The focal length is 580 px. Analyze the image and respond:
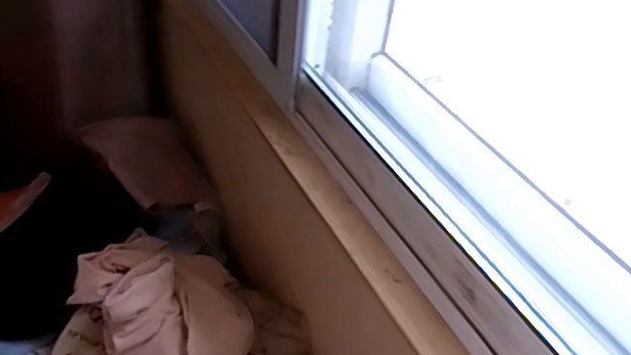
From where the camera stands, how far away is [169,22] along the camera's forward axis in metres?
1.384

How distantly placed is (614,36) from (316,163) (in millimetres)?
580

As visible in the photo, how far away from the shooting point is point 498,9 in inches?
41.18

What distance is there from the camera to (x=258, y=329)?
3.684 feet

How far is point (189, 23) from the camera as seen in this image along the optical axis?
52.69 inches

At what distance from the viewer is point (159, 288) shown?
1037 millimetres

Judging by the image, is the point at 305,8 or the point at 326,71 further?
the point at 326,71

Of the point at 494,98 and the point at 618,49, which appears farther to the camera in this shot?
the point at 494,98

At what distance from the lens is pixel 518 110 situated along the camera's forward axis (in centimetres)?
110.9

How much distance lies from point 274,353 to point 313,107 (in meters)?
0.488

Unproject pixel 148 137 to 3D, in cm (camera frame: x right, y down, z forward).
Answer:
(-45.3, -10.9, 156.8)

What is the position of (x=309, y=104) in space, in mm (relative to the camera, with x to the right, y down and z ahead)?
(-9, -110, 864)

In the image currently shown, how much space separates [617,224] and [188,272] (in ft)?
2.631

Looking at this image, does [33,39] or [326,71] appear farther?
[33,39]

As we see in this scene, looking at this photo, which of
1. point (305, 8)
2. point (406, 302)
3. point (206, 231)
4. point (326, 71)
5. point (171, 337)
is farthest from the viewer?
point (206, 231)

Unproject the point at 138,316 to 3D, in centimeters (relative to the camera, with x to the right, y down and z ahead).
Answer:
(-30.1, 23.5, 99.6)

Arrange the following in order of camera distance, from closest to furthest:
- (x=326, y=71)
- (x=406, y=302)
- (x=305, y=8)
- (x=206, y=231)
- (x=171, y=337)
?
(x=406, y=302)
(x=305, y=8)
(x=326, y=71)
(x=171, y=337)
(x=206, y=231)

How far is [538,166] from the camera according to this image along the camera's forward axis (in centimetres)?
111.1

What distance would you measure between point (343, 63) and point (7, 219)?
0.939 metres

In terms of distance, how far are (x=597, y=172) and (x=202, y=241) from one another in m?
0.867

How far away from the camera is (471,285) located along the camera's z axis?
2.076 ft

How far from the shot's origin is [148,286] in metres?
1.011

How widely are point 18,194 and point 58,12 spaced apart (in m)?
0.466
